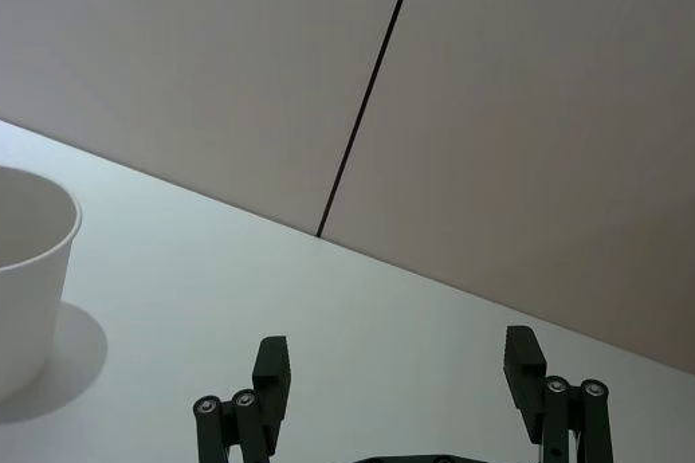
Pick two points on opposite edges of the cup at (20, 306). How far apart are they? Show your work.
Physical size ≈ 12.5 cm
Endpoints: (20, 171), (20, 389)
Apparent size = 389 − 171 = 218 px
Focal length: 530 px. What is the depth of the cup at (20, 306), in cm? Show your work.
Distance from the camera = focal length × physical size / apparent size = 530 × 12.5 / 218 = 30.4 cm
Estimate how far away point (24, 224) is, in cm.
30.3
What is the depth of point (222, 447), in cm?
13.9
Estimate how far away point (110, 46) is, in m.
0.463
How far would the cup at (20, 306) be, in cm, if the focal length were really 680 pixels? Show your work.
Distance from the camera = focal length × physical size / apparent size = 680 × 12.5 / 218 = 39.0 cm
